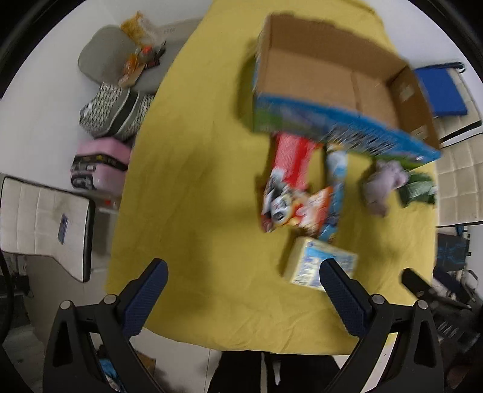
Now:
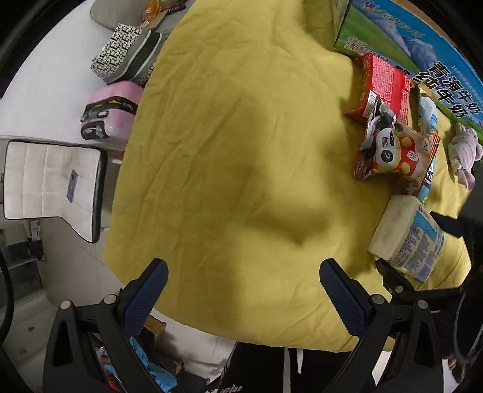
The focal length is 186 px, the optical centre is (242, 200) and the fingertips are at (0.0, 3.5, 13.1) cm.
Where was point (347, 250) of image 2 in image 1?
[265, 279]
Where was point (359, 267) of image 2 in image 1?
[277, 289]
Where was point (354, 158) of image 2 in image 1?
[260, 219]
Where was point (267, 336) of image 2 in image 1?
[222, 339]
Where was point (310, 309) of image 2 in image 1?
[245, 318]
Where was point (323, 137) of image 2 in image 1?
[242, 205]
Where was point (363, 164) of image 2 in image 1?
[266, 222]
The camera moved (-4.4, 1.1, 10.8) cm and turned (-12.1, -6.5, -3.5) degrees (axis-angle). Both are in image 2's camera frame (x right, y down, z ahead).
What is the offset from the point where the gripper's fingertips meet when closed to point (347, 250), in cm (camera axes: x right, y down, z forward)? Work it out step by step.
In image 1: (265, 279)
Lens distortion: too large to triangulate
Depth by eye ≈ 15.2 cm
Right of the camera ≈ 10.0 cm
Down from the camera ≈ 4.7 cm
From the fingertips = (right, down, depth) - fingertips = (10.0, 4.7, 15.2) - (0.0, 3.5, 13.1) = (10.0, 1.2, 2.1) cm
Is that point where the fingertips would close? no
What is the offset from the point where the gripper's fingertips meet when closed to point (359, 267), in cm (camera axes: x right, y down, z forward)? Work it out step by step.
In image 1: (277, 289)
Lens distortion: too large to triangulate
Depth by eye ≈ 15.1 cm
Right of the camera ≈ 11.7 cm
Down from the camera ≈ 6.7 cm
From the fingertips = (right, down, depth) - fingertips = (11.7, 6.7, 15.1) - (0.0, 3.5, 13.1) = (11.7, 3.2, 2.0) cm
Is that point where the fingertips would close? no
